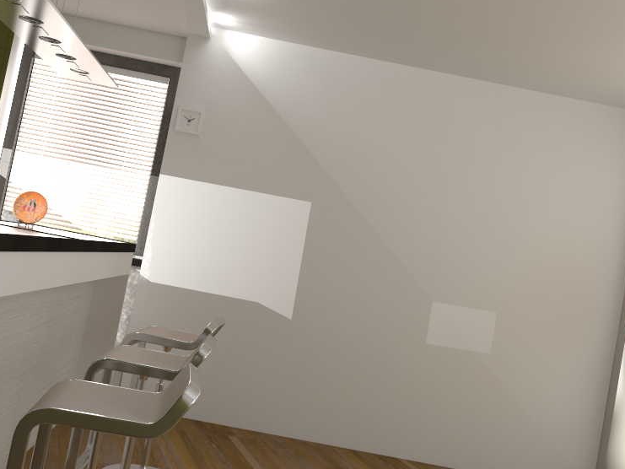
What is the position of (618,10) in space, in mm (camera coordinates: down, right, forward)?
(-1123, 1531, 3802)

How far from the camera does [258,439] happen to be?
503cm

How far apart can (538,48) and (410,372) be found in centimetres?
234

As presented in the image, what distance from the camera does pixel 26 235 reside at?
7.83ft

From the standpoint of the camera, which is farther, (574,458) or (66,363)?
(574,458)

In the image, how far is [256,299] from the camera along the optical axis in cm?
527

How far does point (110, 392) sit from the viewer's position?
2162 millimetres

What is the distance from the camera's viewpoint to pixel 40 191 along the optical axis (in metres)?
5.47

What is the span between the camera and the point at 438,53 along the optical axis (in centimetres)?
500

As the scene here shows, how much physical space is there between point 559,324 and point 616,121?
59.9 inches

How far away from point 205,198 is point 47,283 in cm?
253

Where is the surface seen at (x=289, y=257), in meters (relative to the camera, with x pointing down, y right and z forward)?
(0.16, -0.16, 5.30)

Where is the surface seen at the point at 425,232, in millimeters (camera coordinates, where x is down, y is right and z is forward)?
(-16, 803, 5385)

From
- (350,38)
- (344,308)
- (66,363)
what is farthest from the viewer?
(344,308)

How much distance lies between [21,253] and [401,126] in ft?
11.5

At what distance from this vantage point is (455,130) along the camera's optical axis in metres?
5.42

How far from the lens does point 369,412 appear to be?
5322mm

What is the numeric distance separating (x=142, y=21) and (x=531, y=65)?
8.70 ft

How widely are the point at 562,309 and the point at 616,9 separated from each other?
2.36 metres

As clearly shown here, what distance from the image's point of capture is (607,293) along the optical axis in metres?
5.48

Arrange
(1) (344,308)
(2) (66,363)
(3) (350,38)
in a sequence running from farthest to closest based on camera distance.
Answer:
1. (1) (344,308)
2. (3) (350,38)
3. (2) (66,363)

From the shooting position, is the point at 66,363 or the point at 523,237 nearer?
the point at 66,363

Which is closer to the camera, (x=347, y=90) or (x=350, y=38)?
(x=350, y=38)
